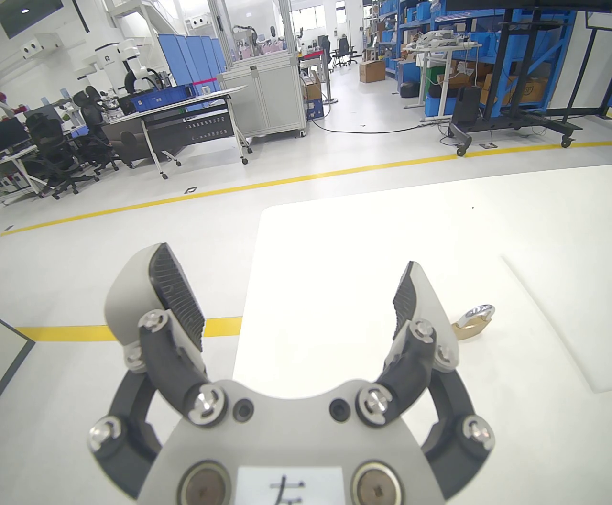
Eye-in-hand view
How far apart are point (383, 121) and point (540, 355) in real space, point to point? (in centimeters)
Somewhere around 355.4 cm.
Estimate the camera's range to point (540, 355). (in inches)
Around 9.2 in.
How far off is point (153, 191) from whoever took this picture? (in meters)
I'd estimate 2.833 m.
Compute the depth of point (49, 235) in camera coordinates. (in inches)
Roughly 99.4 in.
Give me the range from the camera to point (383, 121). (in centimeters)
It's 308.0 cm away.
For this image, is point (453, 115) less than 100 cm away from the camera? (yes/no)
No
